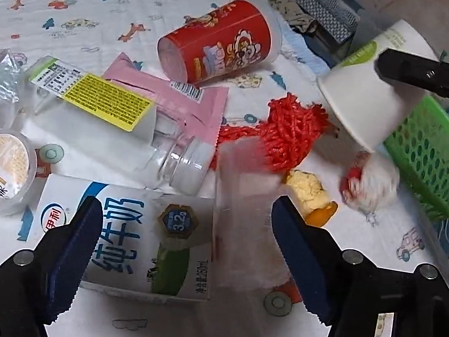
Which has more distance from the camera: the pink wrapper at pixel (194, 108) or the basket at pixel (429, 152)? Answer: basket
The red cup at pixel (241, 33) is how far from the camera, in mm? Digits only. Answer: 278
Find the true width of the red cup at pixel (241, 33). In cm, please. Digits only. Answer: 6.6
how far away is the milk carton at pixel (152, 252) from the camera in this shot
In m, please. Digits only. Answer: 0.148
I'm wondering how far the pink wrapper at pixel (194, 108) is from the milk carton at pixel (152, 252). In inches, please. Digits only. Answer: 5.2
